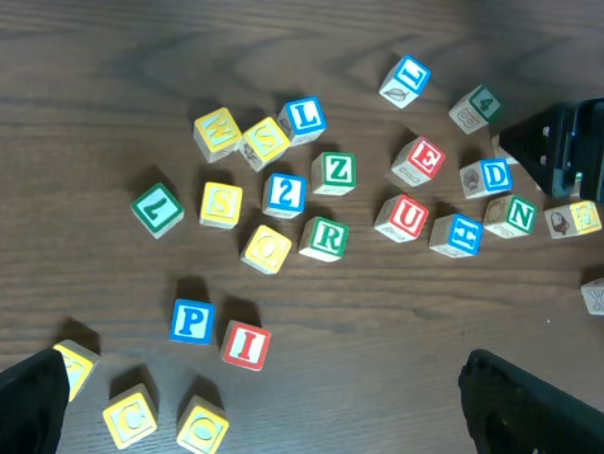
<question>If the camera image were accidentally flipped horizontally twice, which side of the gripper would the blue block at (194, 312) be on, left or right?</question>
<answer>left</answer>
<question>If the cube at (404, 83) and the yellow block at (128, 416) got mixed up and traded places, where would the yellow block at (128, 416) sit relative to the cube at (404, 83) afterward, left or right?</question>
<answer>right</answer>
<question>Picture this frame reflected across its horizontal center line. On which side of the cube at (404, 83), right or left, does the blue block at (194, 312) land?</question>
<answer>left</answer>
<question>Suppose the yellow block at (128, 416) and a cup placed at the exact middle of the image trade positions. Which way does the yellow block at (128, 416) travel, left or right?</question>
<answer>right</answer>
